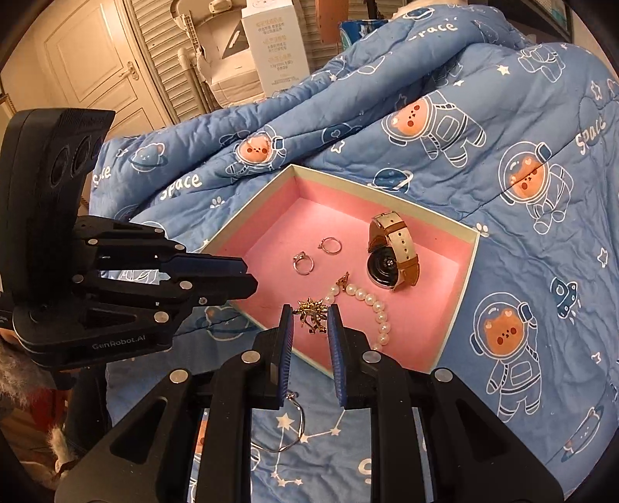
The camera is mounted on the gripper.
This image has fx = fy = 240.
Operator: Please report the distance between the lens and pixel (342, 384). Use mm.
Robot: 71 mm
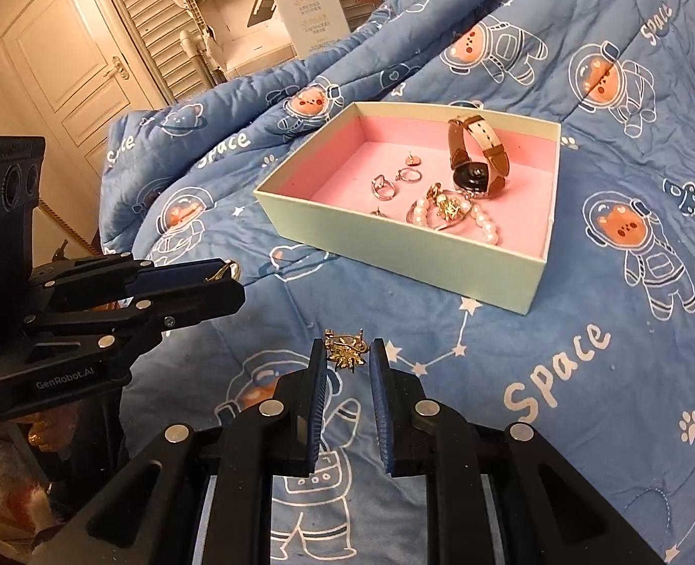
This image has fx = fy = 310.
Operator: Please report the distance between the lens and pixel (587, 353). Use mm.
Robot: 129 mm
